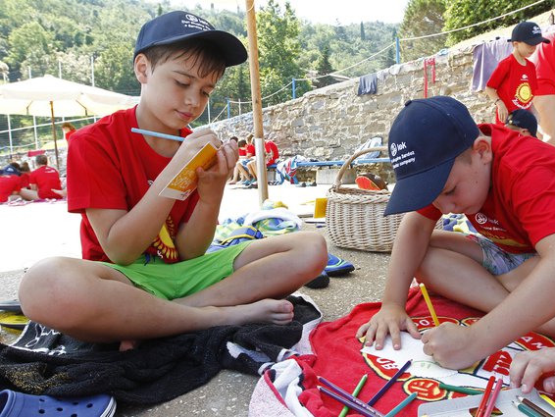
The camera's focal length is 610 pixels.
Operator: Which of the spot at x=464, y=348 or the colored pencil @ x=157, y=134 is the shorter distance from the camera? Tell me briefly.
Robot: I'd say the spot at x=464, y=348.
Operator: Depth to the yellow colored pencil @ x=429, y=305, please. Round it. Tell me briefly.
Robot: Close to 1.3 m.
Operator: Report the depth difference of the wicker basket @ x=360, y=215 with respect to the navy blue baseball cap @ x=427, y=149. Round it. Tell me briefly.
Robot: Close to 1.0 m.
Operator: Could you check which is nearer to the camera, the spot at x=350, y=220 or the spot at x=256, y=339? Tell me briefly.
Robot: Pretty sure it's the spot at x=256, y=339.
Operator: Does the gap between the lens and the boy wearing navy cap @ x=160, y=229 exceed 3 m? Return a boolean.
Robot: False
